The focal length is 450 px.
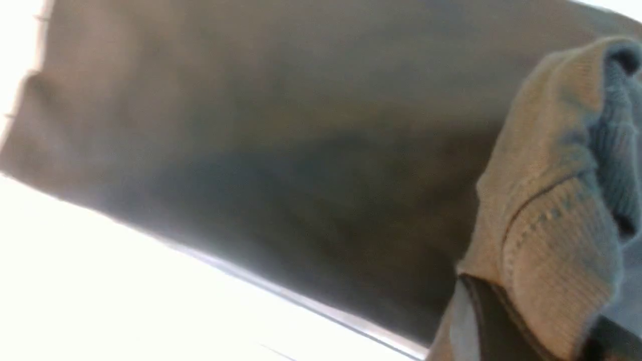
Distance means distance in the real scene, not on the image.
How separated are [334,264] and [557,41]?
0.19m

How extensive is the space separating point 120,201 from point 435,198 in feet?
0.72

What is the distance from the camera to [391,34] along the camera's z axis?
0.28 m

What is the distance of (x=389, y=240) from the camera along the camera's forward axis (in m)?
0.29

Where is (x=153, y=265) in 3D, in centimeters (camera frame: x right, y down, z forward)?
(-13.1, 5.7, 33.9)

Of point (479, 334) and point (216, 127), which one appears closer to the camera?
point (479, 334)

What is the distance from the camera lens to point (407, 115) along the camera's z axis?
0.929 feet

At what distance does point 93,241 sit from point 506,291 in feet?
1.09

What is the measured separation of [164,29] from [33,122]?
0.13 metres

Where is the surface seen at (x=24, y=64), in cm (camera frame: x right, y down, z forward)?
(-23.0, -9.4, 34.2)

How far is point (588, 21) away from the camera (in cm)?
27.1

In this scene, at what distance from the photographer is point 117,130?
32.0 centimetres

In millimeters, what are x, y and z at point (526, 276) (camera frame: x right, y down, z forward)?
(41, 18, 95)

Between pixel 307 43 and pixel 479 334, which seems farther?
pixel 307 43

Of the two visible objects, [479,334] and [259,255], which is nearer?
[479,334]

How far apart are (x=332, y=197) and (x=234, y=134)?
79mm

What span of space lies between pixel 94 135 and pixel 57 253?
0.337ft

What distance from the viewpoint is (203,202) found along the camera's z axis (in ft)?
1.02

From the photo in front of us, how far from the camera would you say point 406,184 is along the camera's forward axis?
0.29 metres

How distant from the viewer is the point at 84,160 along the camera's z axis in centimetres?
32.6

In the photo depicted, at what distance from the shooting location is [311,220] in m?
0.30
